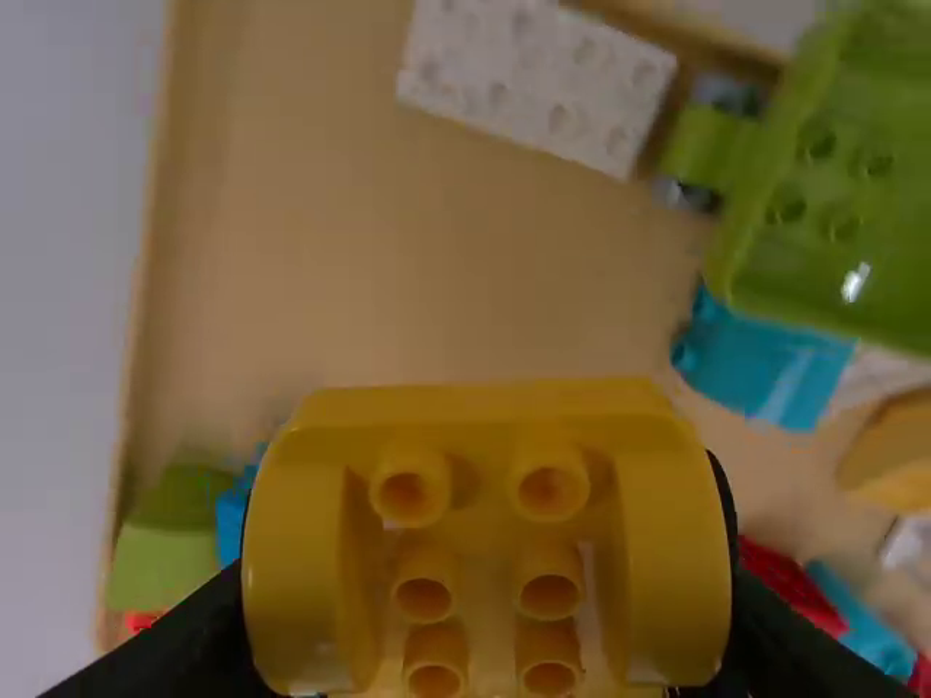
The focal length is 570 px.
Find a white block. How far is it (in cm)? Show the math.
Position in the image: (540, 74)
Endpoints: (410, 28), (656, 113)
Span in pixels = √((656 - 410)² + (113 - 28)²) = 260 px
Physical span ≈ 6.5 cm
Distance = focal length × physical span / span in pixels = 570 × 6.5 / 260 = 14.2 cm
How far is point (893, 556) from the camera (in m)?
0.214
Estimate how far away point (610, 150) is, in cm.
15.0
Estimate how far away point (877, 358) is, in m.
0.171
